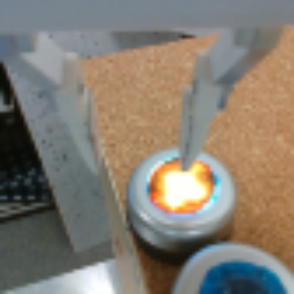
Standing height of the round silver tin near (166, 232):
4.0 centimeters.
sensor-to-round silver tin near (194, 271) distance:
18.5 centimeters.
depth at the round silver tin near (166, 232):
20.6 centimeters.
